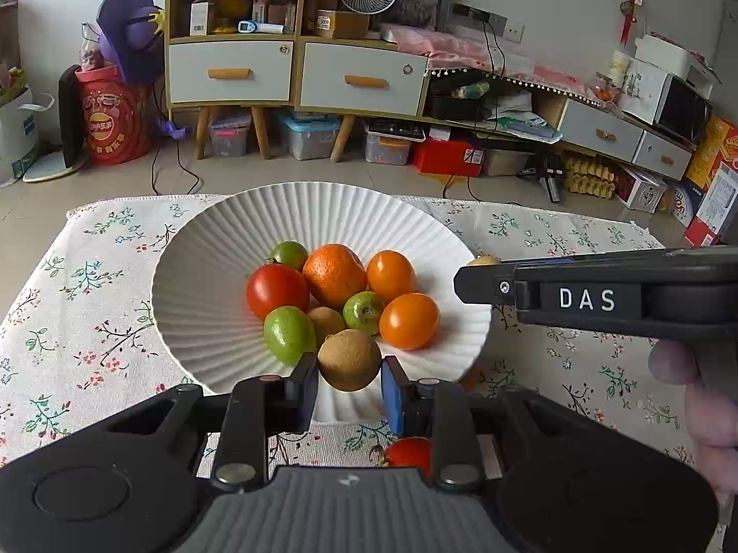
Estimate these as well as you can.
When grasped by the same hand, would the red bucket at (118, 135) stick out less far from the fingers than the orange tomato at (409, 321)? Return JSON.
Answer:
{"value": "no"}
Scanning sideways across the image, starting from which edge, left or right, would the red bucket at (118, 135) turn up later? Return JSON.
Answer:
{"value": "right"}
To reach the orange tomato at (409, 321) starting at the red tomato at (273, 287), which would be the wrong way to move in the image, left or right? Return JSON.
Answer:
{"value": "left"}
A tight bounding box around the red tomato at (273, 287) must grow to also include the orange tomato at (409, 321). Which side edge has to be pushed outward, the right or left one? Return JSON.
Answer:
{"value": "right"}
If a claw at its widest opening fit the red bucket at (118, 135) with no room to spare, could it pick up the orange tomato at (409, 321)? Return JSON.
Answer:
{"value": "yes"}
